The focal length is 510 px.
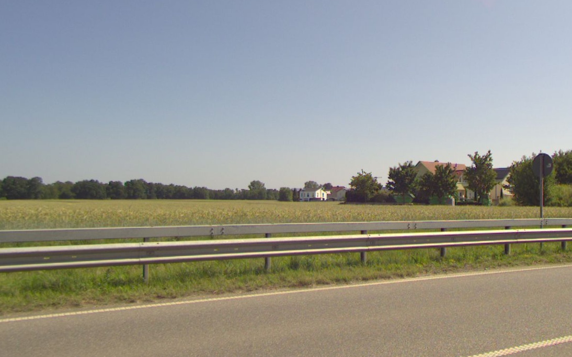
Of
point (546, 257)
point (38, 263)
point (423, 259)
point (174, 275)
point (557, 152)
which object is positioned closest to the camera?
point (38, 263)

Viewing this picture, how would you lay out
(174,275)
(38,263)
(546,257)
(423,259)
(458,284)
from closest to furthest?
(38,263) → (458,284) → (174,275) → (423,259) → (546,257)

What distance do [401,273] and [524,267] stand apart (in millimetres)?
2576

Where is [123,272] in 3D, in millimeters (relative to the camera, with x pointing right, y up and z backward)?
(-2489, -1394, -8121)

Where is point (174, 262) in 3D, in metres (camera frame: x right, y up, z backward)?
(-1.84, -1.34, -8.70)

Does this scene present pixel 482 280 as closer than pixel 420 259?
Yes

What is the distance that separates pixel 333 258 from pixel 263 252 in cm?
159

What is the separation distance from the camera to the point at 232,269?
8.46 m

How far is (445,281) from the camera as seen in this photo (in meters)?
7.99

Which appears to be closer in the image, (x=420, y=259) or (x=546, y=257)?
(x=420, y=259)

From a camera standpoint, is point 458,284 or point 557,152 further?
point 557,152

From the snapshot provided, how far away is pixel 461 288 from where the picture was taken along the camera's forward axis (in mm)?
7348

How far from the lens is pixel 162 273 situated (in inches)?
317

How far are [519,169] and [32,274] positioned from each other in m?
68.0

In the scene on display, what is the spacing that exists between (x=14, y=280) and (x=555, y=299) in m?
7.55

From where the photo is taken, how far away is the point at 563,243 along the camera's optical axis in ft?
40.1

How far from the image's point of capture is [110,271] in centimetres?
853

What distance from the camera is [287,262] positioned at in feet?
29.9

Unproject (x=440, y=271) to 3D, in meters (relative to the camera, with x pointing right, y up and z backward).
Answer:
(2.80, -1.61, -9.09)

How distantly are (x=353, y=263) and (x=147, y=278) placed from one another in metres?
3.52

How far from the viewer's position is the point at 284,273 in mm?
8147

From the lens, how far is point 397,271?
346 inches

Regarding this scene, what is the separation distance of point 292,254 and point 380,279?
1833 millimetres
